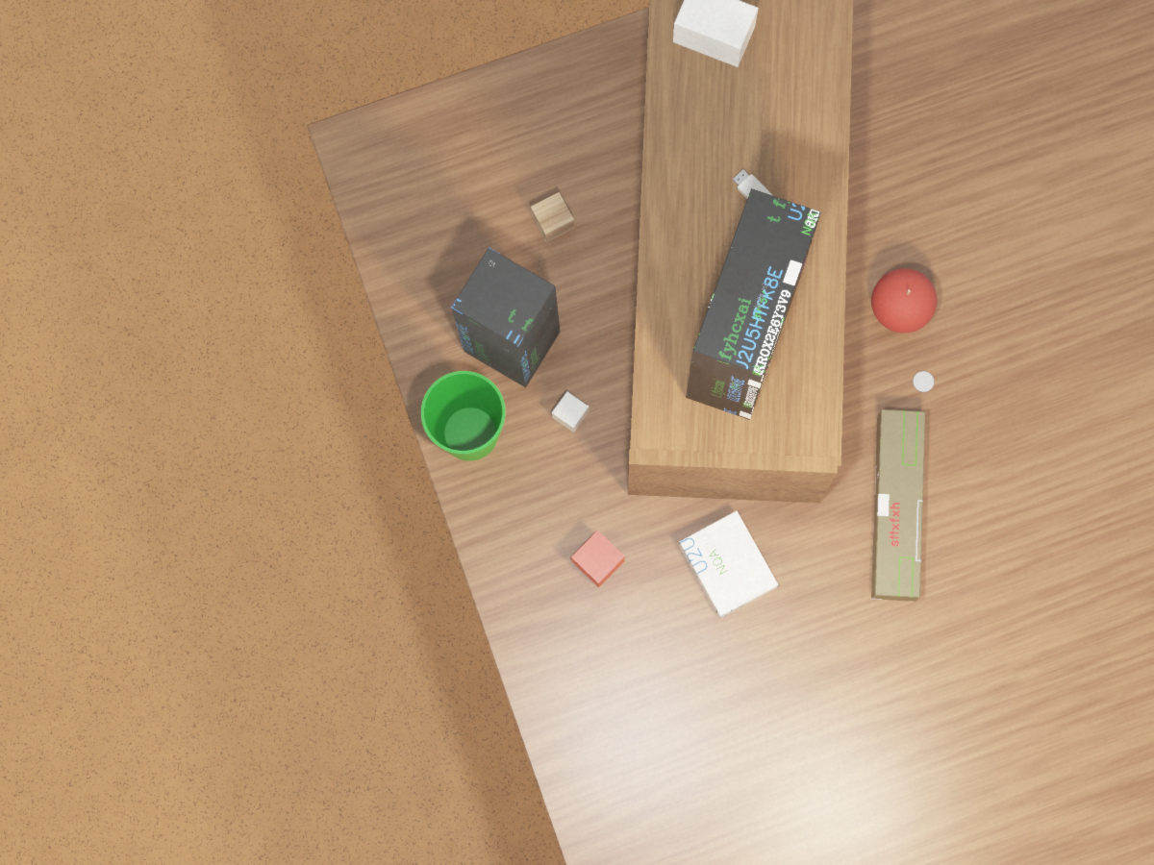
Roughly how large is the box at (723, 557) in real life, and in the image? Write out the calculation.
Physical size ≈ 8.6 cm
Opposite edges: (707, 527), (748, 602)
Size in the image = √((748 − 707)² + (602 − 527)²) = 85 px
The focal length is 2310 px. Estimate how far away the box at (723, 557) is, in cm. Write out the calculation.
Distance = focal length × physical size ÷ size in the image = 2310 × 8.6 ÷ 85 = 233.7 cm
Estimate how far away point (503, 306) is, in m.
2.202
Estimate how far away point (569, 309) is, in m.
2.402
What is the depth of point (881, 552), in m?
2.315
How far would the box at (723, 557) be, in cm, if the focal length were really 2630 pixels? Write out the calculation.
Distance = focal length × physical size ÷ size in the image = 2630 × 8.6 ÷ 85 = 266.1 cm
